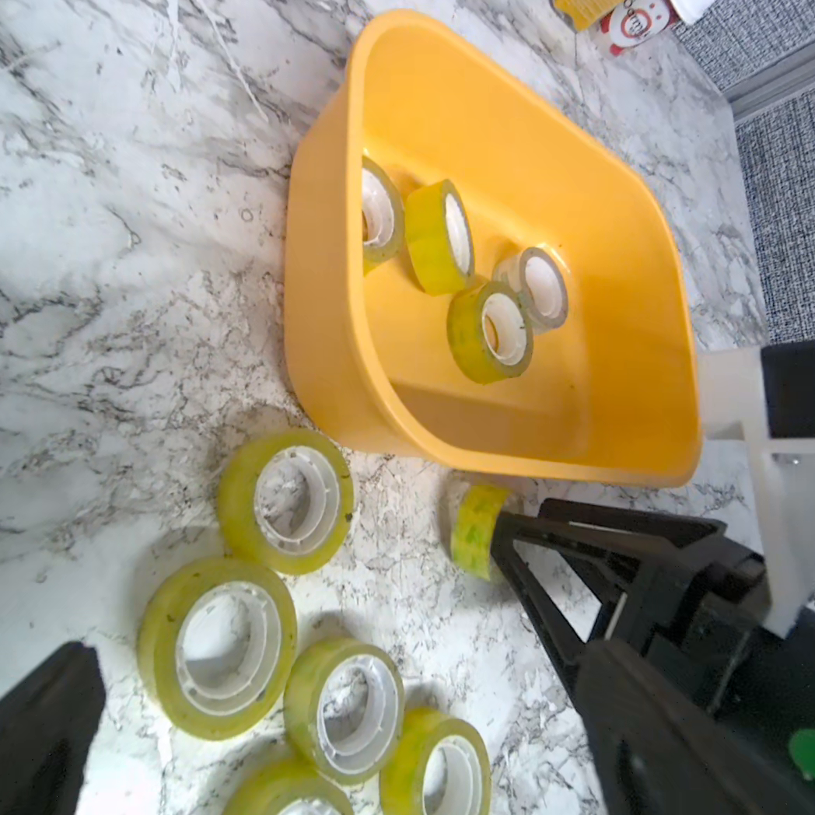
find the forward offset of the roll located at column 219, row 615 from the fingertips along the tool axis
0.058 m.
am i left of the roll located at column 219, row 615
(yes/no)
No
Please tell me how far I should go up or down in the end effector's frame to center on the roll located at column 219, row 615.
Down by 0.059 m.
